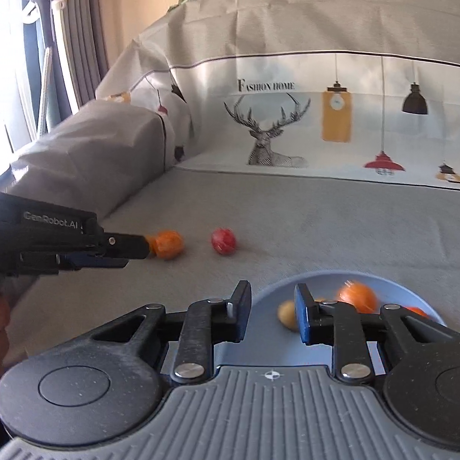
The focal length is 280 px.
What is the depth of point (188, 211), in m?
0.437
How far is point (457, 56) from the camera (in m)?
0.422
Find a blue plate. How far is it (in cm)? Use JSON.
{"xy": [268, 345], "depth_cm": 23.6}
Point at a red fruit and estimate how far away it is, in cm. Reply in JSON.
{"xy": [222, 237], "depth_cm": 34.2}
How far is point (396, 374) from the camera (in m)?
0.052
